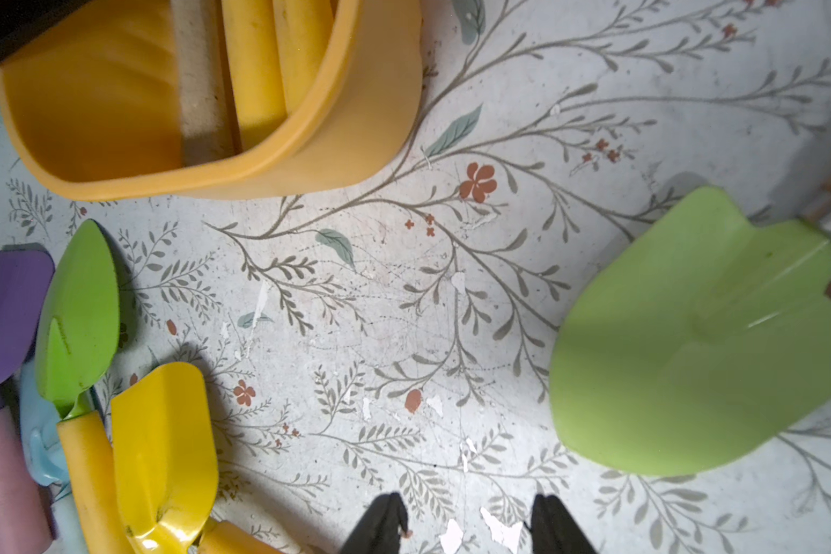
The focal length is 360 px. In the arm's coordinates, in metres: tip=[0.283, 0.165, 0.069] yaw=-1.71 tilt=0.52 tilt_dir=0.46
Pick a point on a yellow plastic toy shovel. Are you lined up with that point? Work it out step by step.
Yellow plastic toy shovel: pixel (165, 456)
Spot straight below the gripper: (516, 430)
Error right in the picture: about -0.172 m
Error up in the picture: about -0.023 m
Picture right, in the arm's axes = (cos(yaw), sin(yaw)) = (cos(-1.71), sin(-1.71)) = (-0.139, -0.990)
Picture up, in the arm's axes = (-sin(yaw), cos(yaw)) = (0.990, -0.139)
Move = error right * picture right + error up * picture up = -0.172 * (-0.139, -0.990) + (-0.023) * (0.990, -0.139) = (0.001, 0.173) m
New position = tip + move = (0.283, 0.165) + (0.001, 0.173) = (0.284, 0.338) m
Length of the move = sqrt(0.001^2 + 0.173^2) = 0.173 m
Lined up (within 0.02 m)? 0.173 >= 0.02, so no
